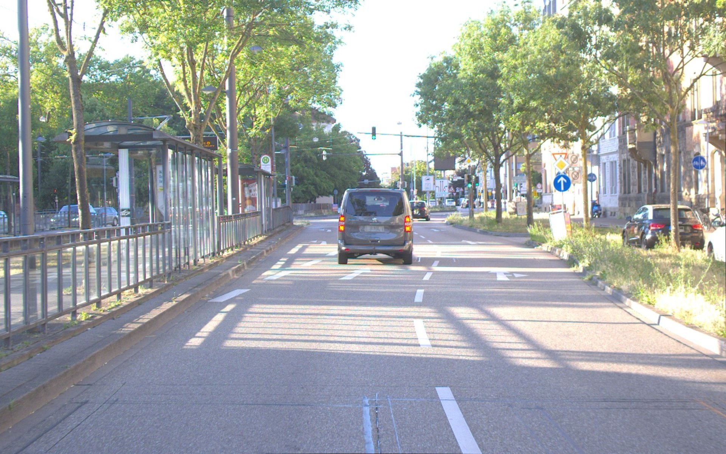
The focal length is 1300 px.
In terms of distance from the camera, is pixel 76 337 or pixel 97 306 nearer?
pixel 76 337

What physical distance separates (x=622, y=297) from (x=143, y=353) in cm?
960

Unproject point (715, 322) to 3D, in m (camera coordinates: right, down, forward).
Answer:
(4.06, 1.13, 14.80)

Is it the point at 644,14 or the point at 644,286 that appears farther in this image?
the point at 644,14

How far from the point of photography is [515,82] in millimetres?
44473

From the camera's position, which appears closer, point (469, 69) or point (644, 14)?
point (644, 14)

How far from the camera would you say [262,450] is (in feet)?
26.1

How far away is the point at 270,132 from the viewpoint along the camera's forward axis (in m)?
56.9

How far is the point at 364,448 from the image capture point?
317 inches

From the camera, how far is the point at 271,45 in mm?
34545

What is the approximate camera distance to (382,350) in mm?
13255

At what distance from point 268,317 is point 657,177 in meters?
58.4

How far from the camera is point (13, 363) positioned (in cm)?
1047

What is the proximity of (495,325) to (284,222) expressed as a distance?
4029cm

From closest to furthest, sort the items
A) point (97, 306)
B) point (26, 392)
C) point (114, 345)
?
point (26, 392) → point (114, 345) → point (97, 306)

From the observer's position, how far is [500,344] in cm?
1415

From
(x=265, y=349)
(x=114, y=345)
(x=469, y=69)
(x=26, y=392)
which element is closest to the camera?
(x=26, y=392)

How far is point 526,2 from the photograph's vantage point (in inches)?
2260

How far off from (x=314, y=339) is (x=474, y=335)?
1932 mm

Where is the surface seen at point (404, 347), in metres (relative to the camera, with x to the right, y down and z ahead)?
(0.46, 1.30, 13.53)

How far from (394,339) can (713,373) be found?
375 cm

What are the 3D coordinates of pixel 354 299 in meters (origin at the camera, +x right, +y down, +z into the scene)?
(-0.10, 1.16, 19.52)

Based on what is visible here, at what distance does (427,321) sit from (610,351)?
335 centimetres
